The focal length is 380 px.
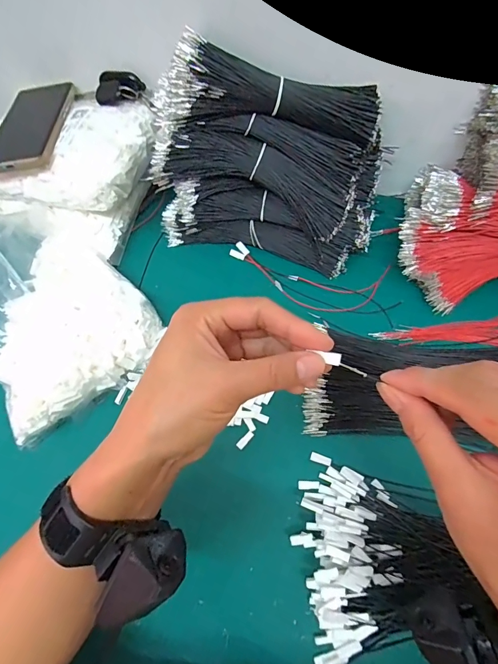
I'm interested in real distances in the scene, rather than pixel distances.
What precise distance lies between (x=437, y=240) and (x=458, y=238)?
0.020m

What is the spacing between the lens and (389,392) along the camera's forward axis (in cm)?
20.0

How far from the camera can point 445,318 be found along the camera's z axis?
0.433 meters

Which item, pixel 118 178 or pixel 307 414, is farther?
pixel 118 178

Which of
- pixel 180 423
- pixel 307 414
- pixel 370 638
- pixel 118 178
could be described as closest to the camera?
pixel 180 423

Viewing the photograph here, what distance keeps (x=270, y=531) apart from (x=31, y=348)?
0.290 m

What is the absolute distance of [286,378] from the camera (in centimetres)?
20.6

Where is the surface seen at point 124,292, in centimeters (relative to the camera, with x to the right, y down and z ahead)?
(-13.8, -4.4, 42.6)

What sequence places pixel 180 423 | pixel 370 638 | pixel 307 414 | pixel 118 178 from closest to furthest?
pixel 180 423, pixel 370 638, pixel 307 414, pixel 118 178

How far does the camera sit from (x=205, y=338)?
211mm

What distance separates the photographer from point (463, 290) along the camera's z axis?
433mm

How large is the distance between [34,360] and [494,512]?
1.246ft

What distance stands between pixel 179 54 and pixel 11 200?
0.264m

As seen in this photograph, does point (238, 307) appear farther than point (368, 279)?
No

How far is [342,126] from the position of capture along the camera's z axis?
413 mm

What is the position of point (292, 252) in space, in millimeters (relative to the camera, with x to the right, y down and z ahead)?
(52, -96, 465)

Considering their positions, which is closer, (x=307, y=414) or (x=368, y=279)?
(x=307, y=414)

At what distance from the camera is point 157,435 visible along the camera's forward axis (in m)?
0.195

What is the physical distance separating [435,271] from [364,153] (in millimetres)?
151

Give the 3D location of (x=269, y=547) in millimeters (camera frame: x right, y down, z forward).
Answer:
(18, 189, 338)

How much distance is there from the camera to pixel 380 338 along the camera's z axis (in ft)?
1.392

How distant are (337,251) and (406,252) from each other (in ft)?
0.245

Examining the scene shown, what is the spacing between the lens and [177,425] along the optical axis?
196 millimetres
